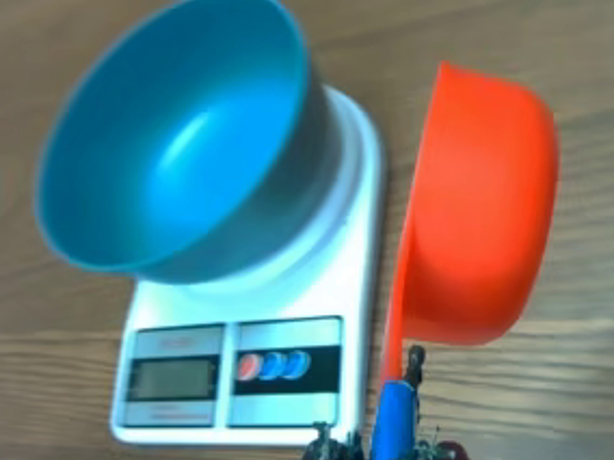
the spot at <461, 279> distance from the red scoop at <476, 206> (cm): 1.4
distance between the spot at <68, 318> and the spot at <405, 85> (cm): 27.3
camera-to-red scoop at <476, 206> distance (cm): 12.5
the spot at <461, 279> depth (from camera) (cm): 12.5
